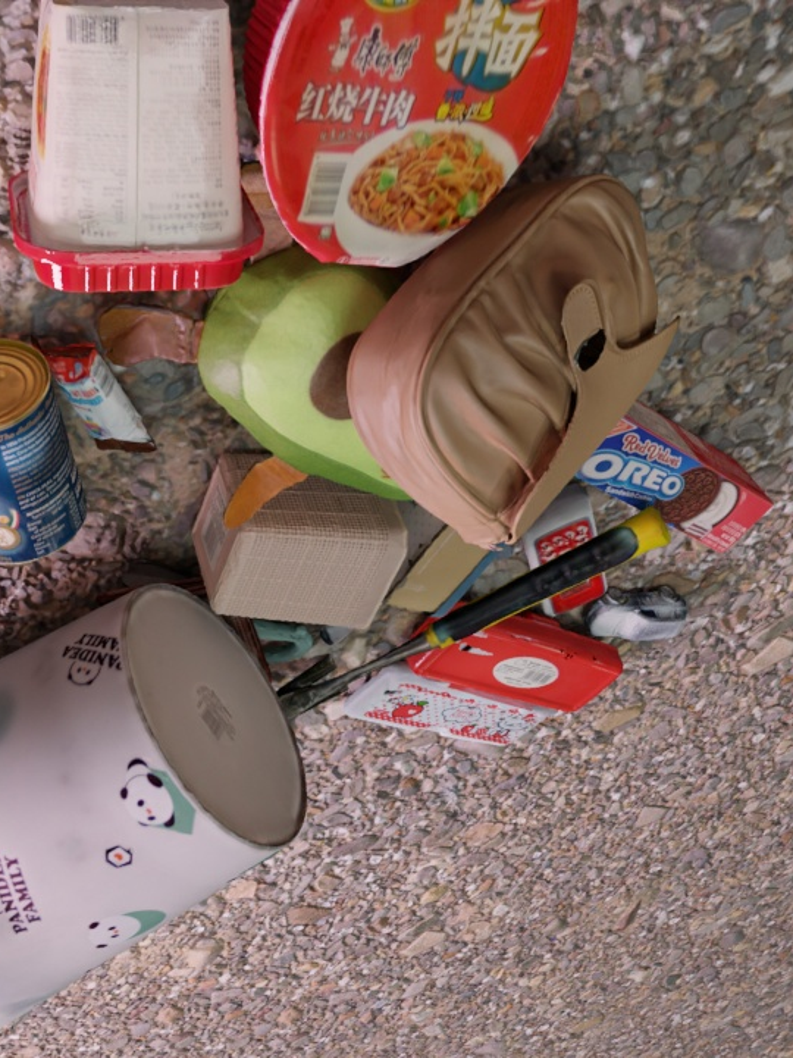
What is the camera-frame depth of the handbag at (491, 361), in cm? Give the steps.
Edge pixels: (635, 199), (393, 482)
Physical span across the line of sight ≈ 20.1 cm
Apparent span = √((635 - 393)² + (482 - 199)²) = 372 px
Focal length ≈ 1350 px
Distance from the camera = focal length · physical span / apparent span = 1350 · 20.1 / 372 = 72.9 cm
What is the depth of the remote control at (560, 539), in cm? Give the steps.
Edge pixels: (563, 489), (597, 599)
Physical span across the line of sight ≈ 8.9 cm
Apparent span = √((597 - 563)² + (599 - 489)²) = 115 px
Distance from the camera = focal length · physical span / apparent span = 1350 · 8.9 / 115 = 104.5 cm
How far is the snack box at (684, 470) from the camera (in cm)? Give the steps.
Edge pixels: (605, 438), (754, 524)
Physical span across the line of sight ≈ 12.2 cm
Apparent span = √((754 - 605)² + (524 - 438)²) = 172 px
Distance from the camera = focal length · physical span / apparent span = 1350 · 12.2 / 172 = 95.8 cm
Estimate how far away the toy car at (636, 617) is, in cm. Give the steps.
Edge pixels: (584, 617), (688, 610)
Physical span across the line of sight ≈ 8.6 cm
Apparent span = √((688 - 584)² + (617 - 610)²) = 104 px
Distance from the camera = focal length · physical span / apparent span = 1350 · 8.6 / 104 = 111.6 cm
